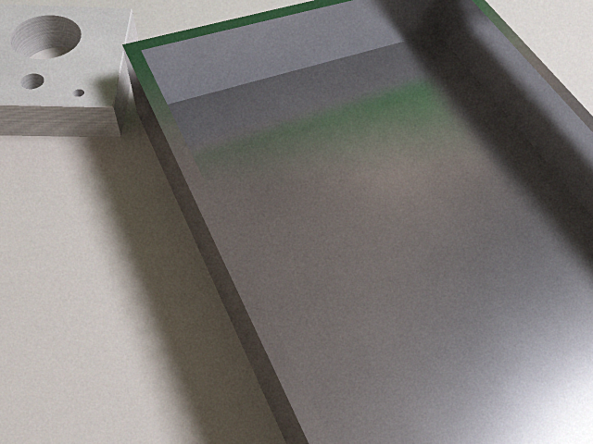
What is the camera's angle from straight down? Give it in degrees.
Roughly 36 degrees
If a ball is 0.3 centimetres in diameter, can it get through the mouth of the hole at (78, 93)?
Yes
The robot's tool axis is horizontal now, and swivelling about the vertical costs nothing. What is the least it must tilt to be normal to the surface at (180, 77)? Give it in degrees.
Roughly 0 degrees
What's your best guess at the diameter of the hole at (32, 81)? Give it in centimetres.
Roughly 1.0 centimetres
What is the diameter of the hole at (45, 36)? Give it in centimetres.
Roughly 3.2 centimetres
